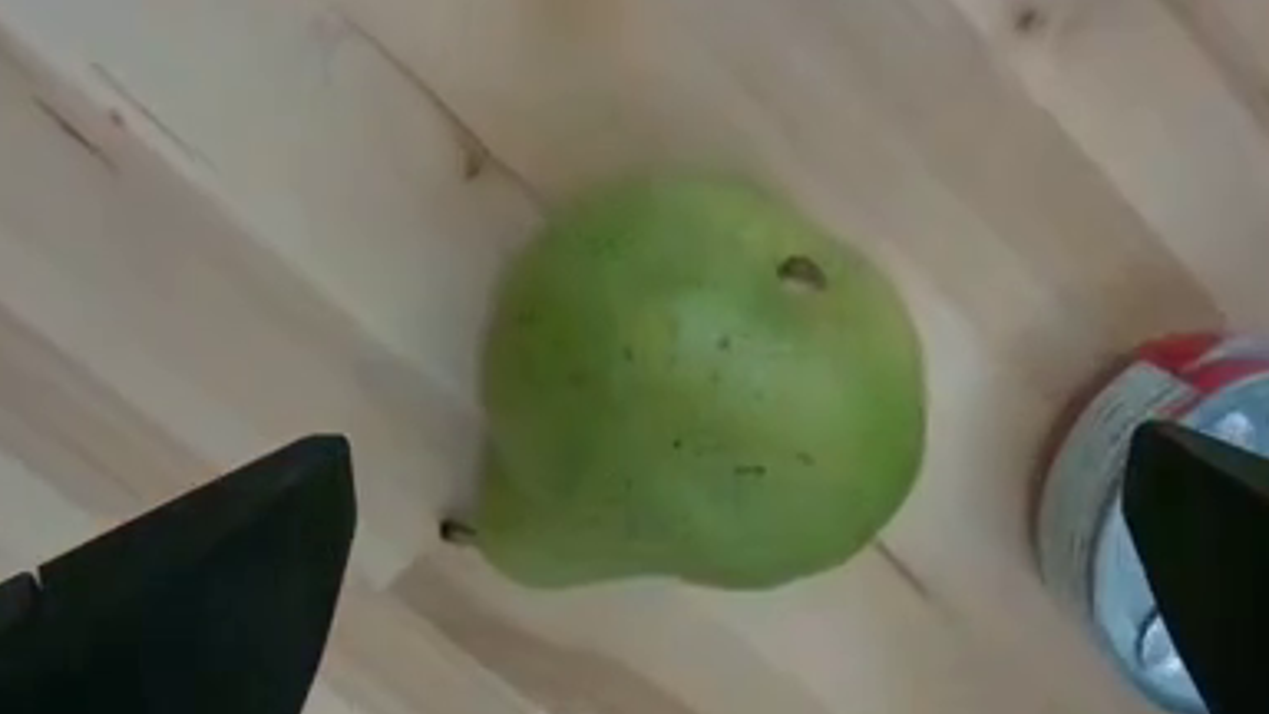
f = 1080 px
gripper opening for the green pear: 8 cm
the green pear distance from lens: 17 cm
